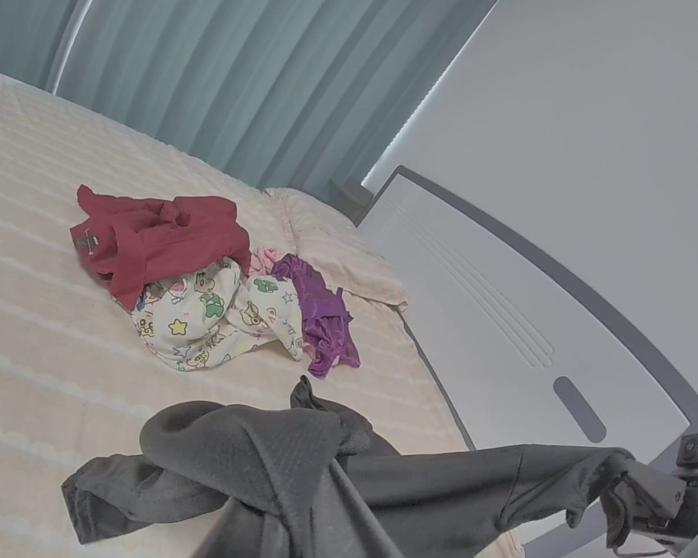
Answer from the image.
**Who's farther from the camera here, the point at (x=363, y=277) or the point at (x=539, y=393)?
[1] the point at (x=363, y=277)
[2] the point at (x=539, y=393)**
[1]

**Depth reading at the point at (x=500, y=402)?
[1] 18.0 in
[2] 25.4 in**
[2]

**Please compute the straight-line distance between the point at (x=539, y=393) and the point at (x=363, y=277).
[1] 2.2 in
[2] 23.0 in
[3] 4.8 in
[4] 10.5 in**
[2]

